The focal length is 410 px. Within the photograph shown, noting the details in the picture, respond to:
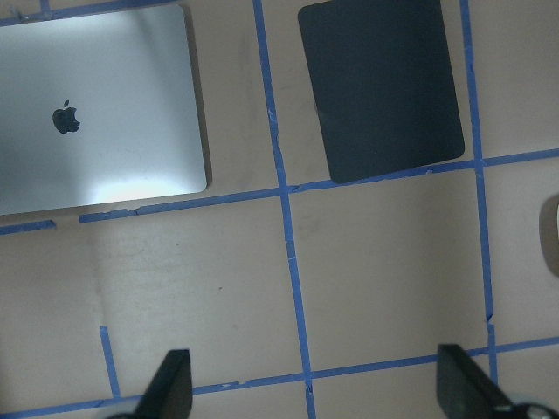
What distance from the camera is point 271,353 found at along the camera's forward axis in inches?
20.19

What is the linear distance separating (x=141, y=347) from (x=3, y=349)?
0.563 feet

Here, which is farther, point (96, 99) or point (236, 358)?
point (236, 358)

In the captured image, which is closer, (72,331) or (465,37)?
(465,37)

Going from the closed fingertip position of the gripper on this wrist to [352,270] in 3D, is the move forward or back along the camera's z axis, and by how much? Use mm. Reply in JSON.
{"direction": "forward", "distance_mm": 341}

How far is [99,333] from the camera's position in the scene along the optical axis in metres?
0.50

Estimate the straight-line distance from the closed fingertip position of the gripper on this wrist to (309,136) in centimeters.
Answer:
35.1

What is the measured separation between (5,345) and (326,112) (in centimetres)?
48.8

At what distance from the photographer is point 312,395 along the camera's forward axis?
522mm

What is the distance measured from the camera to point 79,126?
1.533ft

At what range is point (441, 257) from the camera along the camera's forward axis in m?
0.50

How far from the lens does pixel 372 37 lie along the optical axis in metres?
0.47

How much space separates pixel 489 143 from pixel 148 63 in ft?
1.35

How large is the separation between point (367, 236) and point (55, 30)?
16.98 inches

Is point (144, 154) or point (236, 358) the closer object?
point (144, 154)

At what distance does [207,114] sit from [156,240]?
16.2cm

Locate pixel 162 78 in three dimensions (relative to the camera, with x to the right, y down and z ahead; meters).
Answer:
(-0.135, -0.152, 0.463)

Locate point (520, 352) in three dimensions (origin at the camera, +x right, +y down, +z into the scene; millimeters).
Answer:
(309, 182, 520)

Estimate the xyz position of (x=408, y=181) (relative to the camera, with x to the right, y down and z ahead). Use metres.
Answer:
(0.154, -0.036, 0.489)

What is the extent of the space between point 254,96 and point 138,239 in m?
0.22

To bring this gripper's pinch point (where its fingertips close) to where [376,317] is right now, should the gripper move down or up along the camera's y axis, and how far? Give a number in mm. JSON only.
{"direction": "down", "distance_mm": 76}

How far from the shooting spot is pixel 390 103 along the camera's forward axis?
475 millimetres

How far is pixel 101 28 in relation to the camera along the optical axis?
0.46 meters

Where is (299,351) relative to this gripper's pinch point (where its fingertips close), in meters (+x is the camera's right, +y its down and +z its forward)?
(0.011, 0.120, 0.353)

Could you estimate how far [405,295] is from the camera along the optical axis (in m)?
0.51
